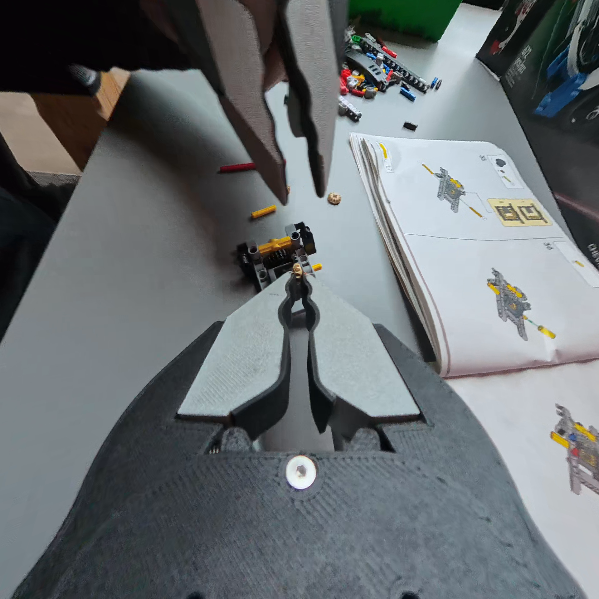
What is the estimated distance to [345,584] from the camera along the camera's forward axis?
0.122ft

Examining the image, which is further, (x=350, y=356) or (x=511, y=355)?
(x=511, y=355)

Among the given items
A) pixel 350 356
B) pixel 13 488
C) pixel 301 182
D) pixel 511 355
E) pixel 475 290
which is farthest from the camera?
pixel 301 182

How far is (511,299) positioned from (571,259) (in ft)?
0.310

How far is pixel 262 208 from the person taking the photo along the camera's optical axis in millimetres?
223

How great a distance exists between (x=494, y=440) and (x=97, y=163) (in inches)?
14.61

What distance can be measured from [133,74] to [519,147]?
18.51 inches

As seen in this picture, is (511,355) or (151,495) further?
(511,355)

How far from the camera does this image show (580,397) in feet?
0.614

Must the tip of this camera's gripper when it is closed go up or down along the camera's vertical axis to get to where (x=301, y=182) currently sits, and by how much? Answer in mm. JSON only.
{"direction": "up", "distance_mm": 99}

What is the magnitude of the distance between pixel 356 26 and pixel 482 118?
24.5 cm

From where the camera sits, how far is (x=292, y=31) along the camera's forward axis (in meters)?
0.131

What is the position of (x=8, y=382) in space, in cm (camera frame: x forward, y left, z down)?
(14.2, 16.4, 4.7)

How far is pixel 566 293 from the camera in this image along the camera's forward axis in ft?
0.716

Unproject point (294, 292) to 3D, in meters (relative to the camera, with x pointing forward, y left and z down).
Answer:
(0.129, 0.002, -0.004)

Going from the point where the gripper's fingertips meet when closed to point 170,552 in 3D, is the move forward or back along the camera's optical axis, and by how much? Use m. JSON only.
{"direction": "back", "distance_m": 0.113}

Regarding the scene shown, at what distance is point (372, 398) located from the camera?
0.069 metres

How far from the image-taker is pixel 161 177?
219 mm

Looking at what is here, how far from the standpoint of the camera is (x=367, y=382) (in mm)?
73

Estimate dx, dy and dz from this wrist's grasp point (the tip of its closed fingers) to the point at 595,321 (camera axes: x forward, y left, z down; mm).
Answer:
(53, -243, 32)

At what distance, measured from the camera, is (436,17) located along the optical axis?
0.392m

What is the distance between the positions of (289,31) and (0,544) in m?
0.285

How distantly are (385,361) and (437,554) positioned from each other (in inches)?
1.80

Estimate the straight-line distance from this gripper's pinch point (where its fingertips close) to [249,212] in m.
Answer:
0.100

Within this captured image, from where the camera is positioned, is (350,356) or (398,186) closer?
(350,356)

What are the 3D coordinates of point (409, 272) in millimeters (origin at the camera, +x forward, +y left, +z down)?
(207, -90, -22)

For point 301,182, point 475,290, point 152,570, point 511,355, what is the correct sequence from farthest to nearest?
point 301,182, point 475,290, point 511,355, point 152,570
